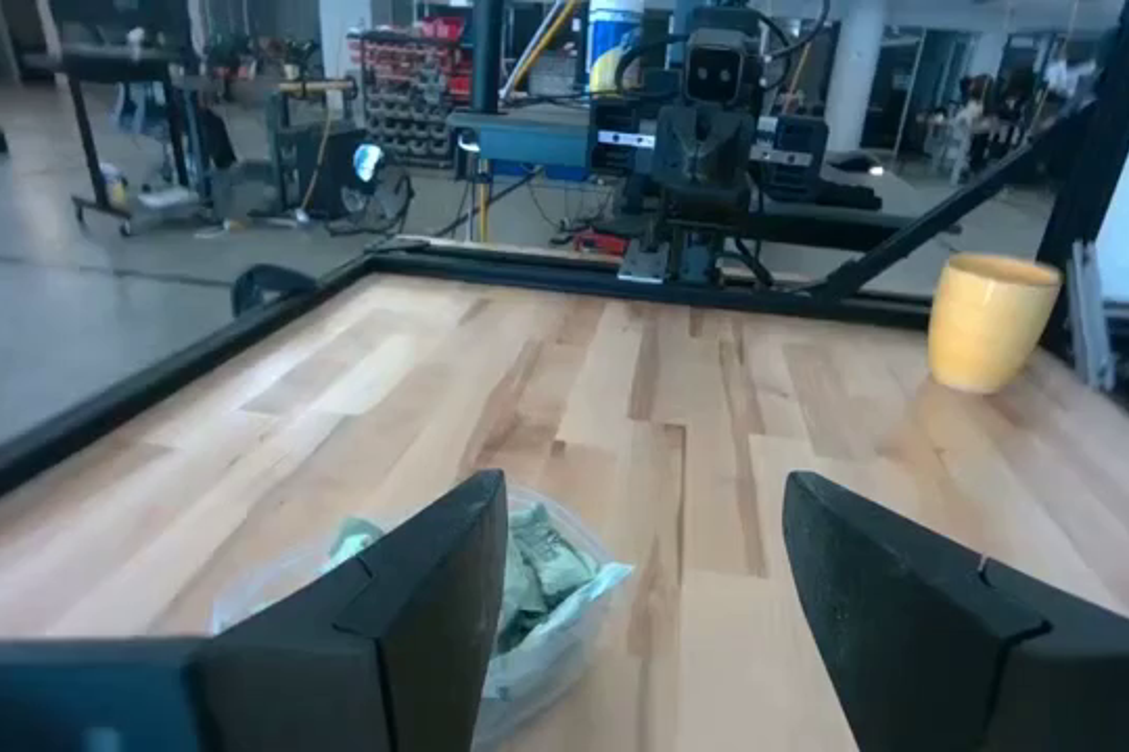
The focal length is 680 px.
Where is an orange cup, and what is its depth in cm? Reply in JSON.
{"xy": [996, 293], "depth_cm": 55.1}
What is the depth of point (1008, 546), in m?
0.402
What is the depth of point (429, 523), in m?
0.084
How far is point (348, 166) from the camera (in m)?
3.188
